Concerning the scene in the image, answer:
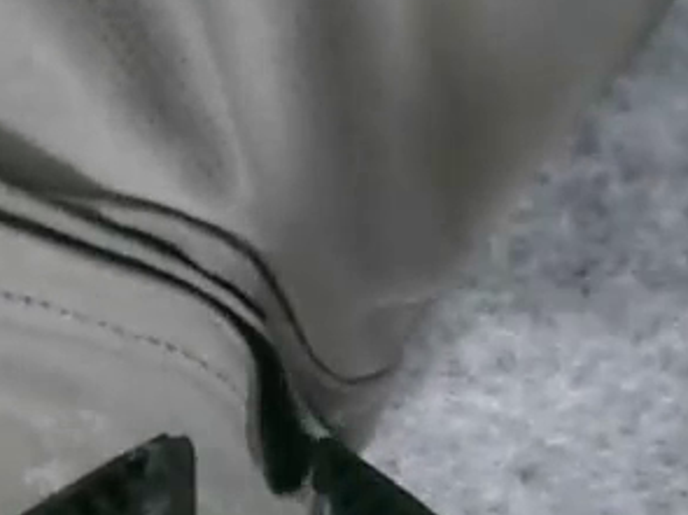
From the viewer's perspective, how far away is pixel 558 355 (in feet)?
0.468

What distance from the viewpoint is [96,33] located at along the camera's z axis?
11.0cm

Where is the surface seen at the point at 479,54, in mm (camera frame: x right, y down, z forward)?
(14, -20, 108)

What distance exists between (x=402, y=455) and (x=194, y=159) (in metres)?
0.063

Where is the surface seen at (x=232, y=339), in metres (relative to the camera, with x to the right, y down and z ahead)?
(-0.014, 0.010, 0.128)

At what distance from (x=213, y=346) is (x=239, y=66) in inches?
1.46

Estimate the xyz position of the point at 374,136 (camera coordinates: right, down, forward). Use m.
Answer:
(0.003, -0.013, 0.114)

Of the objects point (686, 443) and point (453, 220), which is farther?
point (686, 443)

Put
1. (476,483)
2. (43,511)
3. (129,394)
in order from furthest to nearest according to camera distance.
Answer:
(476,483) → (129,394) → (43,511)

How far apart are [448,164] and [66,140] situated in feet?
0.142

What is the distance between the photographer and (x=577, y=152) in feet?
0.403

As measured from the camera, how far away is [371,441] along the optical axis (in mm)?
157

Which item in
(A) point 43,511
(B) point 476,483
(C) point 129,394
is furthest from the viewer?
(B) point 476,483

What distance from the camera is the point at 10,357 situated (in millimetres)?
138

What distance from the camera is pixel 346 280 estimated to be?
0.125 meters

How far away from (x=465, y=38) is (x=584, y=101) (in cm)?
1.7

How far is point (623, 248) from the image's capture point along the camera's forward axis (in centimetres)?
13.1

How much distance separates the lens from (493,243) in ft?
0.430

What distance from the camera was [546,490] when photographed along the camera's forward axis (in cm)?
15.9

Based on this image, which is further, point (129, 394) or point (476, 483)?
point (476, 483)
